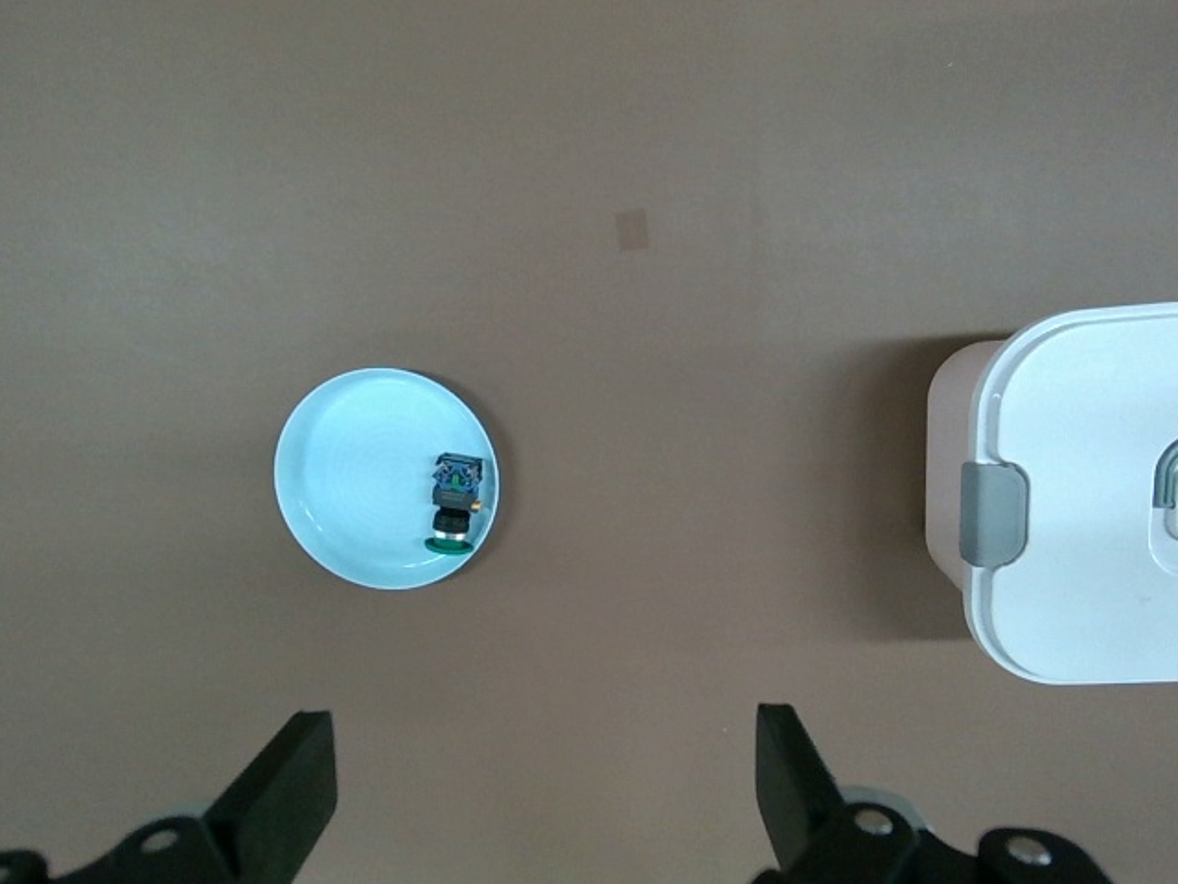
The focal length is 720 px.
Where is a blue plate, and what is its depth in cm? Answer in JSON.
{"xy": [359, 461], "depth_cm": 59.2}
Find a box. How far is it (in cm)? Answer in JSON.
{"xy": [1086, 490], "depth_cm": 42.5}
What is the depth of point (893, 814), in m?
0.104
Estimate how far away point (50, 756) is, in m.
0.653
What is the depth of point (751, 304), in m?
0.562
